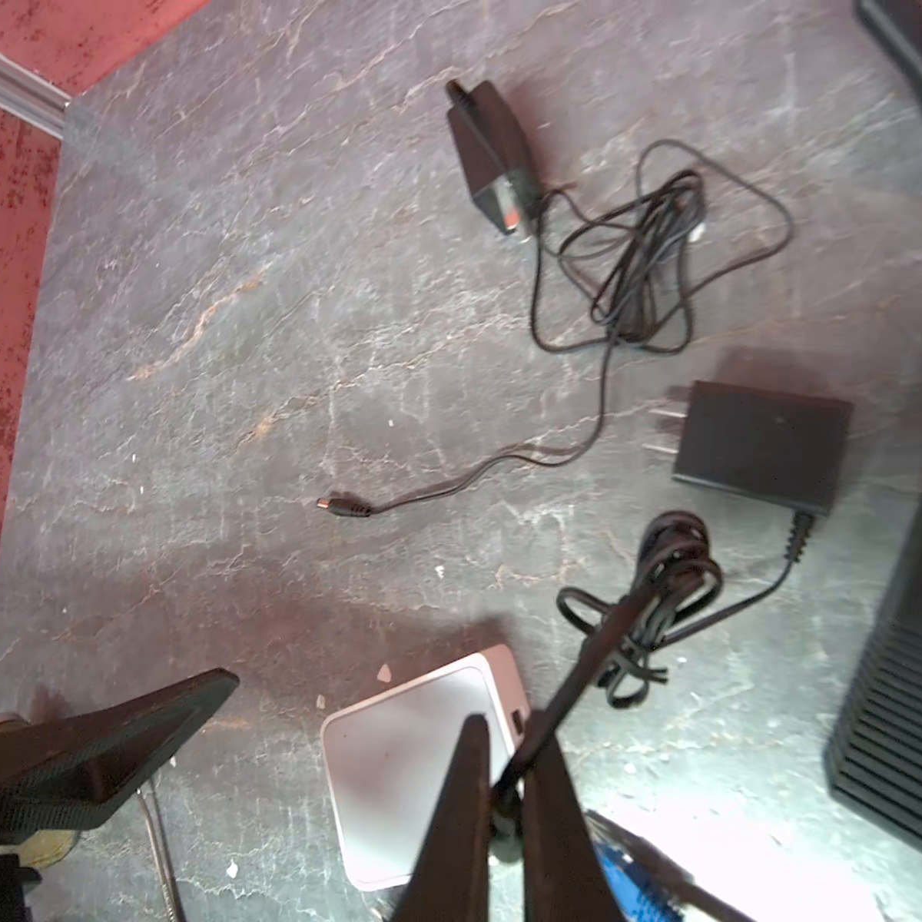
Is the black power adapter over 1.9 cm across? -> yes
Please say which way the black power adapter must be moved horizontally for it to be centred in this photo. -> left
